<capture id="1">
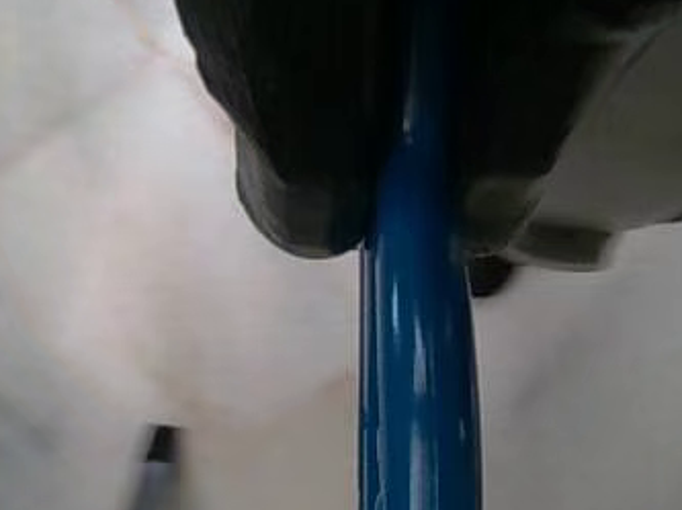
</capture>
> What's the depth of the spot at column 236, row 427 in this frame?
23.8 inches
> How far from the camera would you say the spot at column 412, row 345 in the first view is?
3.0 inches
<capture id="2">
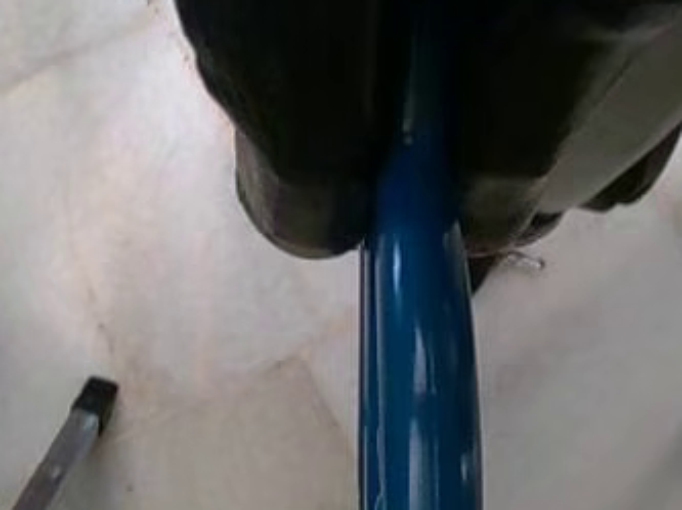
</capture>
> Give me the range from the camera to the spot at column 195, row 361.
23.8 inches
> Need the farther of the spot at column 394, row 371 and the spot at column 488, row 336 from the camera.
The spot at column 488, row 336
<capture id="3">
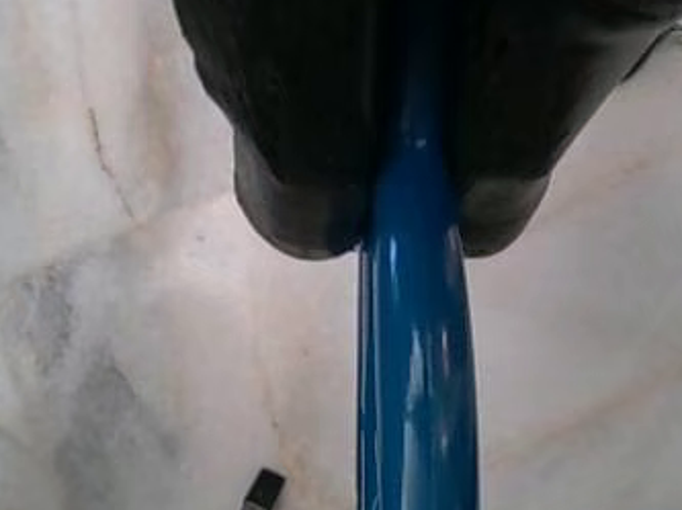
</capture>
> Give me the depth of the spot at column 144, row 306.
27.3 inches
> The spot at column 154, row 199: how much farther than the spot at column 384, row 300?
24.2 inches
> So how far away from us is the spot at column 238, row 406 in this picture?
26.6 inches
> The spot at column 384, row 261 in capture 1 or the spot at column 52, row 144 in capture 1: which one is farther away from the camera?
The spot at column 52, row 144 in capture 1
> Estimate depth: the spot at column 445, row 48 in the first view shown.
2.8 inches
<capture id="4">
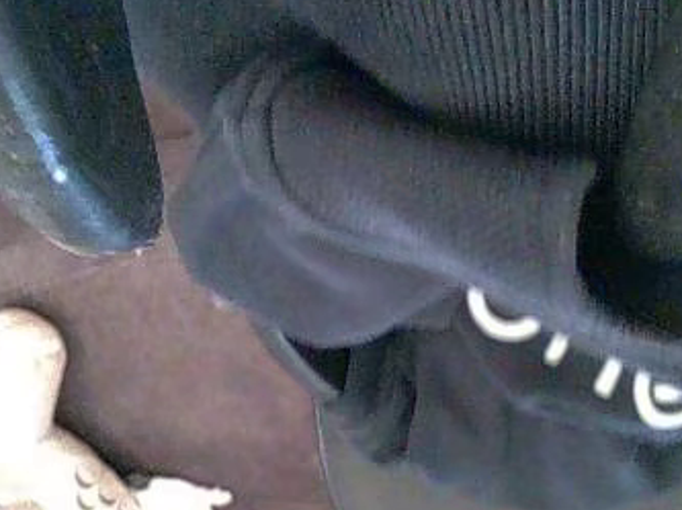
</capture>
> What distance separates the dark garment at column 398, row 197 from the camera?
4.0 inches
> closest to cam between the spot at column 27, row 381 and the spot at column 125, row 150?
The spot at column 125, row 150
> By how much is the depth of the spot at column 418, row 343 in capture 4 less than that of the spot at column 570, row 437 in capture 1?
10.6 inches
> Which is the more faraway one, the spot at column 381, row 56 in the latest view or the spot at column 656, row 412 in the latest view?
The spot at column 656, row 412 in the latest view
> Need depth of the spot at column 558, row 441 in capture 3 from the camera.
24.0 inches
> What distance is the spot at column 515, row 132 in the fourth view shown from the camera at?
3.9 inches
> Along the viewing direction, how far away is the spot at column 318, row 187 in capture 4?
4.3 inches
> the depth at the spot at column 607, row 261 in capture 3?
23.5 inches
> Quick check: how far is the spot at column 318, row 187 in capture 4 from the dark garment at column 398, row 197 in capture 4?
0.5 inches
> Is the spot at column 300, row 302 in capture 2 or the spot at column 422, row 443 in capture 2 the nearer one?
The spot at column 422, row 443 in capture 2
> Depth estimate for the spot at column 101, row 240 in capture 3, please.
27.6 inches
